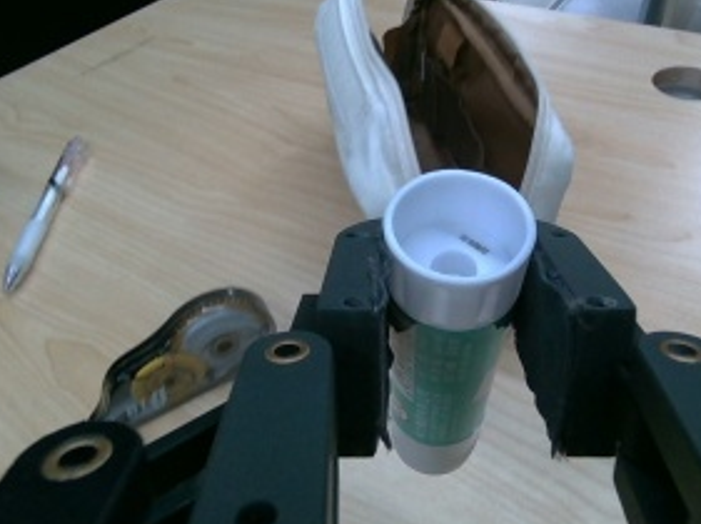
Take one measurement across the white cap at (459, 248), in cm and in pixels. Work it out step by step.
True size: about 2.9 cm
Edges: (459, 170), (459, 328)
Size in the image = 328 - 170 = 158 px
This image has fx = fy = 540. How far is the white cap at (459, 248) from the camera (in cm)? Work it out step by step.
Distance = focal length * true size / size in the image = 540 * 2.9 / 158 = 9.9 cm
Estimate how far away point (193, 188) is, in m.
0.360
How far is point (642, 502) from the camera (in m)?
0.069
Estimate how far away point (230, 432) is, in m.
0.056
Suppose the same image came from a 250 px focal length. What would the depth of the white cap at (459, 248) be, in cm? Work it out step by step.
Distance = focal length * true size / size in the image = 250 * 2.9 / 158 = 4.6 cm
